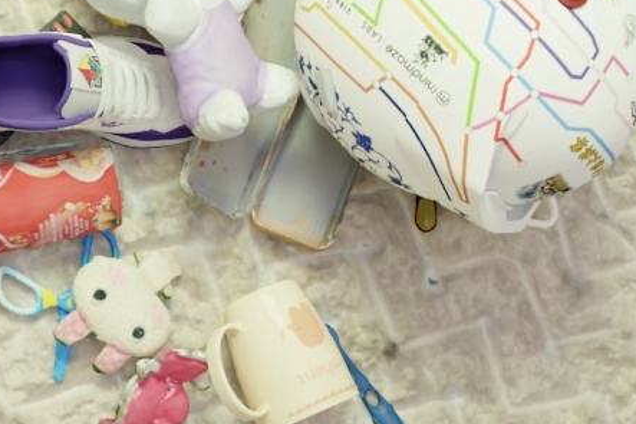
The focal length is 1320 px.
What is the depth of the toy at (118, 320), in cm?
102.0
